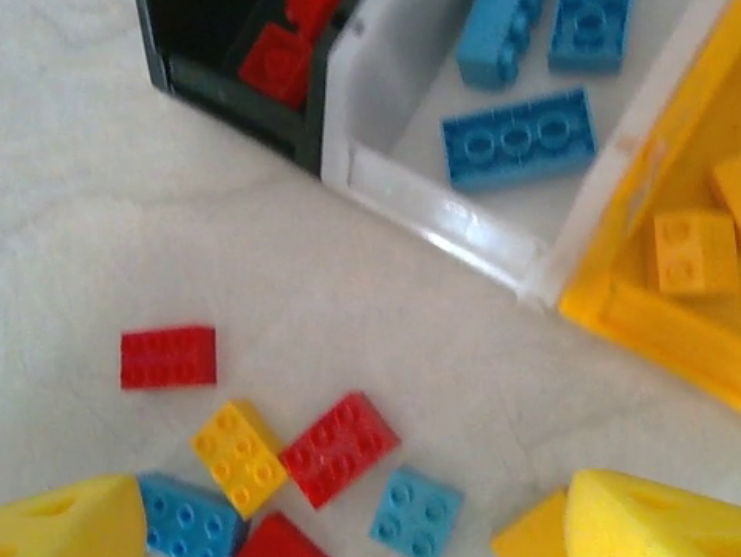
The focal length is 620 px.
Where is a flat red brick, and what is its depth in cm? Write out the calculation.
Position in the image: (166, 359)
Edges: (121, 360), (216, 355)
Size in pixels = √((216 − 121)² + (360 − 355)²) = 95 px
Actual size ≈ 5.2 cm
Distance from the camera = focal length × actual size / size in pixels = 620 × 5.2 / 95 = 33.9 cm
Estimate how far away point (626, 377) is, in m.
0.263
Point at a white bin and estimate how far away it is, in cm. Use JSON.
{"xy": [413, 194], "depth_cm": 26.5}
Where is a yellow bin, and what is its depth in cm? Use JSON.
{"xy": [694, 349], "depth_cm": 22.2}
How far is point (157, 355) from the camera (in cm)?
32.2
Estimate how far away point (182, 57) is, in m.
0.317
